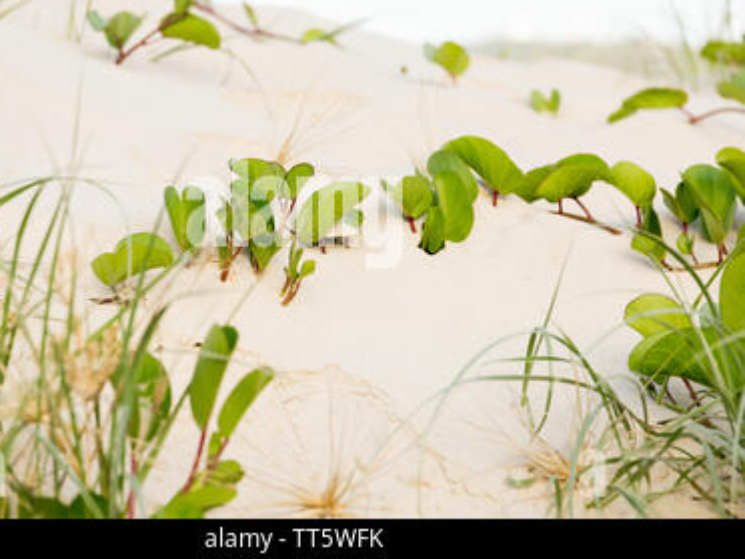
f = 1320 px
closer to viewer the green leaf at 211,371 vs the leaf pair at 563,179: the green leaf
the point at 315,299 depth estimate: 1047 mm
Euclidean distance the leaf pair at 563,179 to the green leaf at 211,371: 490 mm
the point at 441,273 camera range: 1112 mm
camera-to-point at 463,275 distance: 1114 mm
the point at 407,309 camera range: 1050 mm
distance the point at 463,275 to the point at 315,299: 144 mm
